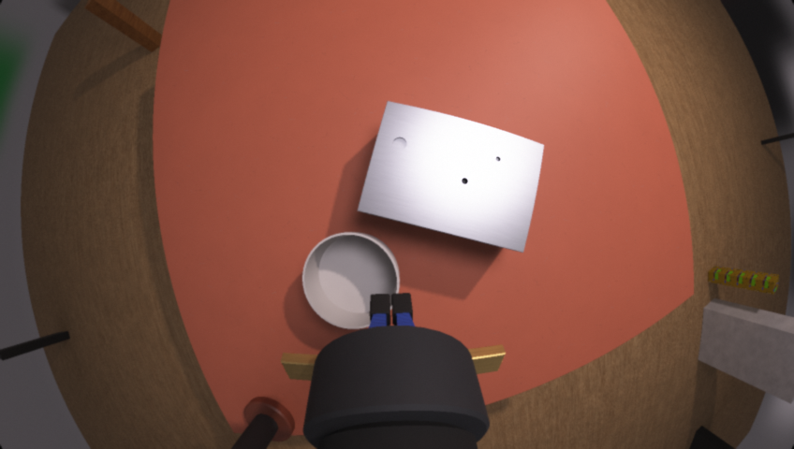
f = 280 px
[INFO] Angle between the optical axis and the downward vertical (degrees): 2
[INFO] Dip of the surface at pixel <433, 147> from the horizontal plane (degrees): 0
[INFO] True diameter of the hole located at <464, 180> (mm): 8
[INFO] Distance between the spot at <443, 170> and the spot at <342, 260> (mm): 173
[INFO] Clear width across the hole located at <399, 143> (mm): 15
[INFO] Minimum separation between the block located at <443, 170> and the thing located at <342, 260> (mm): 24
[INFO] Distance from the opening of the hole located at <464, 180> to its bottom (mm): 15
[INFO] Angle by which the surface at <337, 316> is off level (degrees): 88
